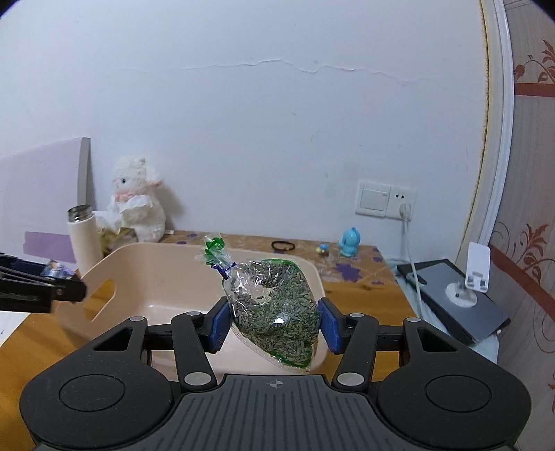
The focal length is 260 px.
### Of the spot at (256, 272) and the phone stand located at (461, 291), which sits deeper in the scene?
phone stand located at (461, 291)

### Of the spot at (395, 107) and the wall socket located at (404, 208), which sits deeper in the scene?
wall socket located at (404, 208)

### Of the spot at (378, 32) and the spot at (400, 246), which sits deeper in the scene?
spot at (400, 246)

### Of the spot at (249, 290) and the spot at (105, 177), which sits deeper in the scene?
spot at (105, 177)

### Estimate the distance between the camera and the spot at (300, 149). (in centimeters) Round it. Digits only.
59

